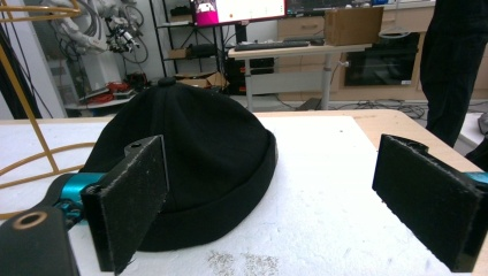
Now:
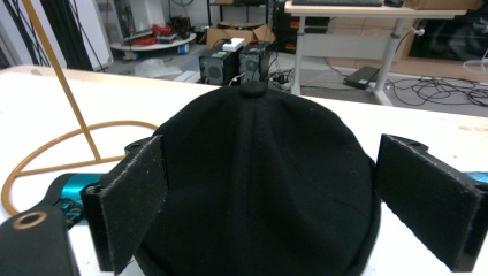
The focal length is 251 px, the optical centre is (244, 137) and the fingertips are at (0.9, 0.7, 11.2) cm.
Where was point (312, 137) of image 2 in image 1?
[217, 114]
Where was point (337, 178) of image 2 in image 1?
[238, 139]
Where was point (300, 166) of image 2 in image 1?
[207, 130]
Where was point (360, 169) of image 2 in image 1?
[258, 136]
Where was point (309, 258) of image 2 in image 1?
[211, 177]
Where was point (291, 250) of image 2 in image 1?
[199, 174]
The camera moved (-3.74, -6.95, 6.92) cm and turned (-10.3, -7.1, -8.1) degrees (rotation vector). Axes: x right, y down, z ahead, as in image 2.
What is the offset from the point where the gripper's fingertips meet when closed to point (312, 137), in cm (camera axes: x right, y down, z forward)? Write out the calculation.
Same point in image 1: (217, 114)
Lens distortion: small
With the camera's turn undone = (217, 114) rotated by (10.3, 7.1, 8.1) degrees = (255, 66)
Shift in y = 66 − 137 = -71 px
Pixels from centre = 66 − 137 = -71 px
Depth = (focal length × move down − pixels from centre × move ahead) ÷ shift = (251 × (-6.95) − (-71) × 6.92) ÷ (-71) = (-1744.45 − (-491.32)) ÷ (-71) = -1253.13 ÷ (-71) = 17.6 cm
Right of the camera = (x − centre x) × depth ÷ focal length = (312 − 244) × 17.6 ÷ 251 = 4.8 cm
Down from the camera = (y − centre y) × depth ÷ focal length = (137 − 137) × 17.6 ÷ 251 = 0.0 cm
Offset = (right, down, depth) − fingertips = (4.8, 0.0, 17.6) − (0.9, 0.7, 11.2) = (3.9, -0.7, 6.4) cm
Between the fingers? no
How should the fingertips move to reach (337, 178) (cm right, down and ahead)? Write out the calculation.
Same point in image 1: (238, 139)
Lens distortion: small
With the camera's turn undone = (238, 139) rotated by (10.3, 7.1, 8.1) degrees = (272, 95)
Shift in y = 95 − 178 = -83 px
Pixels from centre = 95 − 137 = -42 px
Depth = (focal length × move down − pixels from centre × move ahead) ÷ shift = (251 × (-6.95) − (-42) × 6.92) ÷ (-83) = (-1744.45 − (-290.64)) ÷ (-83) = -1453.81 ÷ (-83) = 17.5 cm
Right of the camera = (x − centre x) × depth ÷ focal length = (337 − 244) × 17.5 ÷ 251 = 6.5 cm
Down from the camera = (y − centre y) × depth ÷ focal length = (178 − 137) × 17.5 ÷ 251 = 2.9 cm
Offset = (right, down, depth) − fingertips = (6.5, 2.9, 17.5) − (0.9, 0.7, 11.2) = (5.6, 2.2, 6.3) cm
Between the fingers? no
